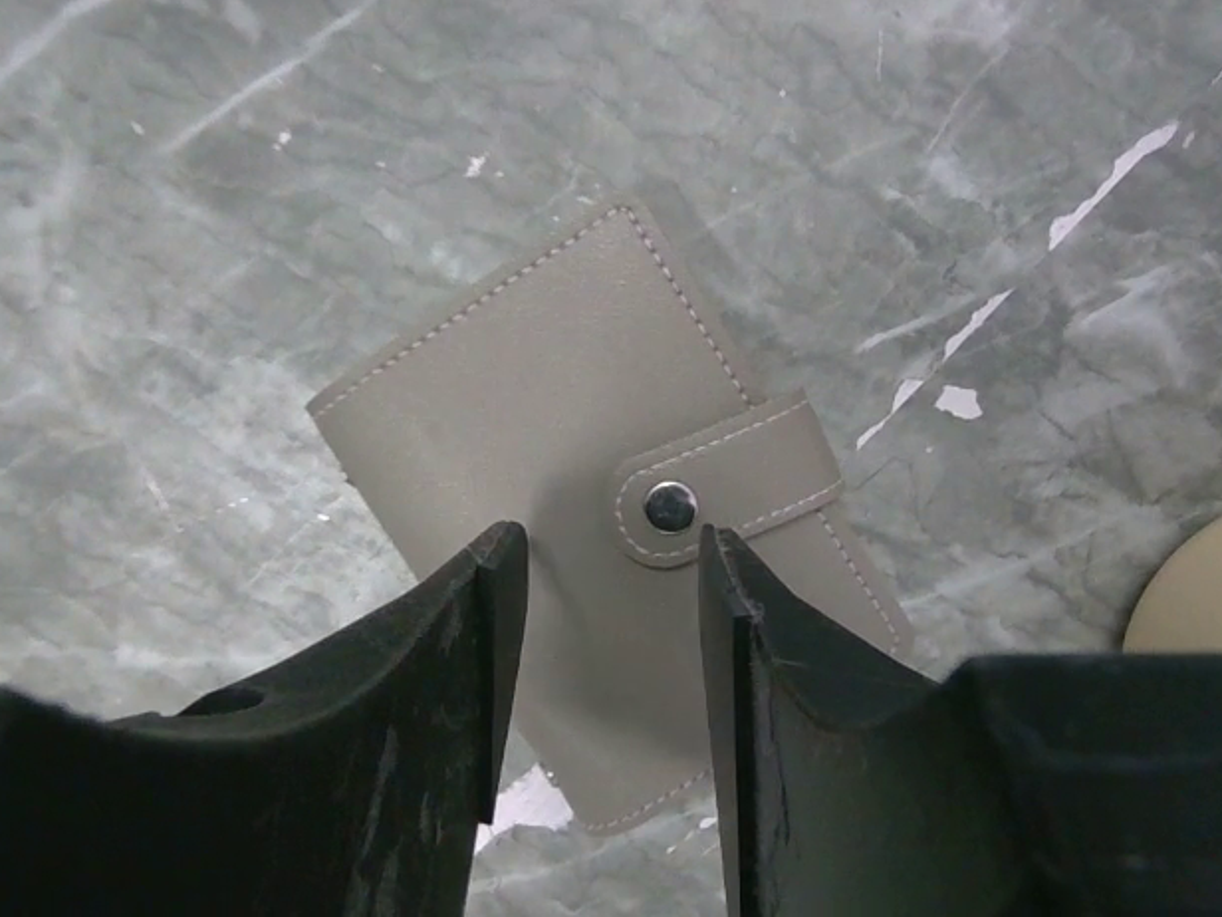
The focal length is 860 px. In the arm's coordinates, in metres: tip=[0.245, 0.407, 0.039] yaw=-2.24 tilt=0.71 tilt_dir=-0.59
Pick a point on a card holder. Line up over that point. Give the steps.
Card holder: pixel (562, 411)
Going straight down, the gripper lands at: (619, 522)
Error right in the image ≈ -0.013 m
Error up in the image ≈ 0.020 m
Image right, in the arm's axes = (cos(yaw), sin(yaw)) = (cos(-2.24), sin(-2.24)) = (-0.620, -0.784)
Image up, in the arm's axes = (-sin(yaw), cos(yaw)) = (0.784, -0.620)
Move = error right × image right + error up × image up = -0.013 × (-0.620, -0.784) + 0.020 × (0.784, -0.620) = (0.024, -0.002) m
Target = tip + move = (0.245, 0.407) + (0.024, -0.002) = (0.269, 0.405) m
Distance to move = √(0.024² + (-0.002)²) = 0.024 m
Already lined up (within 0.02 m)? 0.024 ≥ 0.02, so no
